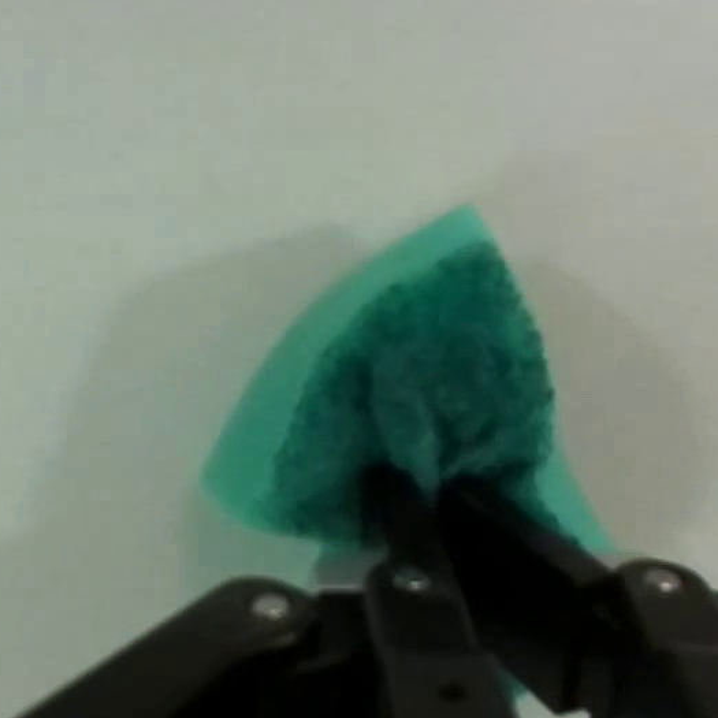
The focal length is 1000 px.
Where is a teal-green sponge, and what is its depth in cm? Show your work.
Location: (432, 368)
Edge pixels: (204, 488), (551, 374)
Span in the image = √((551 - 204)² + (488 - 374)²) = 365 px
True span ≈ 6.2 cm
Depth = focal length · true span / span in the image = 1000 · 6.2 / 365 = 17.0 cm
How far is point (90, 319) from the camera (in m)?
0.169
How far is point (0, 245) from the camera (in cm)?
16.5
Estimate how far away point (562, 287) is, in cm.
17.6
